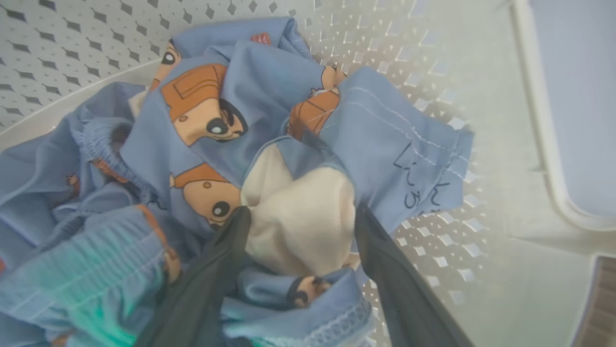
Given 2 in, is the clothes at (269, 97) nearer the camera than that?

no

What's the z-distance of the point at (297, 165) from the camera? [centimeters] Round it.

11 cm

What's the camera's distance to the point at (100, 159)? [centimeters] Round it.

12 cm

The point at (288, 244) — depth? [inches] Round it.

4 in

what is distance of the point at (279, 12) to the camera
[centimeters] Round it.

13 cm

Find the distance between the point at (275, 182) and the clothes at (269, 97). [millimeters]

54 mm

